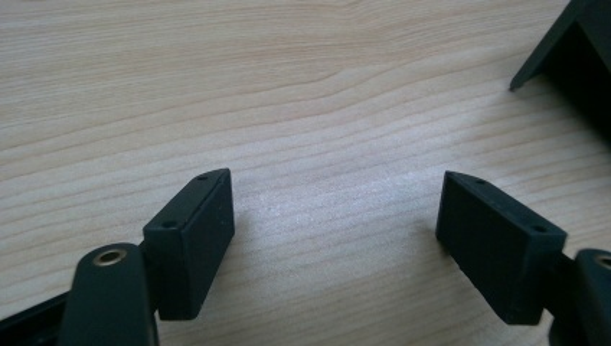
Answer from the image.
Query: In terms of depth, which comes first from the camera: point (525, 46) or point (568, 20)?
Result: It looks like point (568, 20) is nearer.
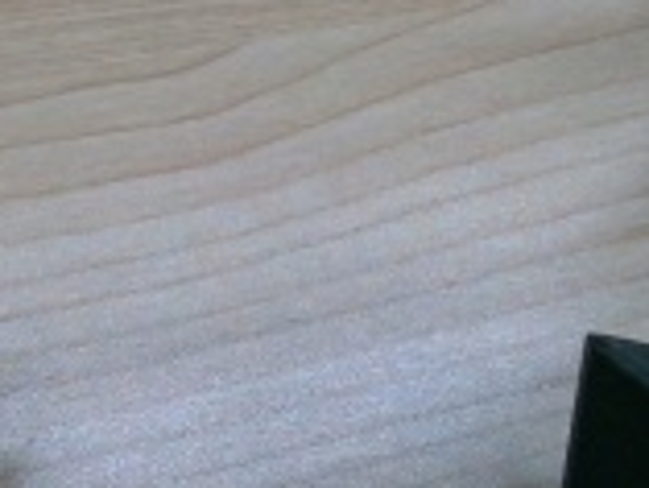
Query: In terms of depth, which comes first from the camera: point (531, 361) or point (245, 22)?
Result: It looks like point (531, 361) is nearer.
